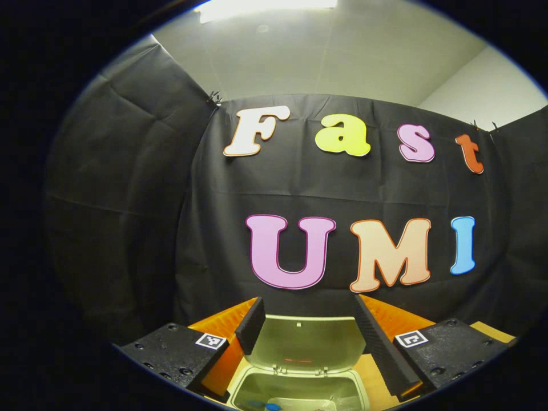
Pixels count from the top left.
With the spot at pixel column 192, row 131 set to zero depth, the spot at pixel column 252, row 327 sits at -595mm.
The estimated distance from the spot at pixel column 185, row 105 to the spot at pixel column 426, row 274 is 1267mm.
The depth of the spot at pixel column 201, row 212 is 689mm.
